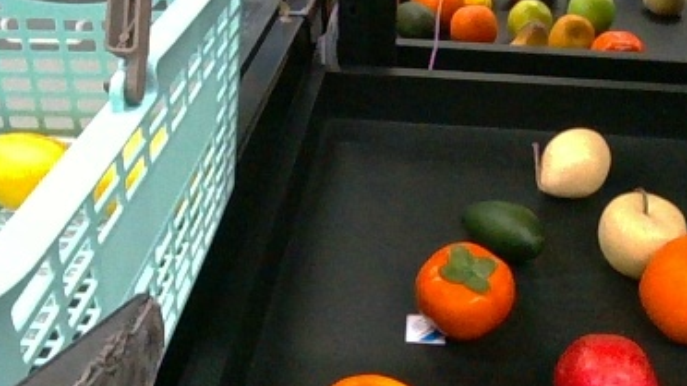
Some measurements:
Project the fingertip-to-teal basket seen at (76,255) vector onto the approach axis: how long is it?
About 14.1 centimeters

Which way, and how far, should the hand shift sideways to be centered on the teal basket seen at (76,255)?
12.4 centimeters left

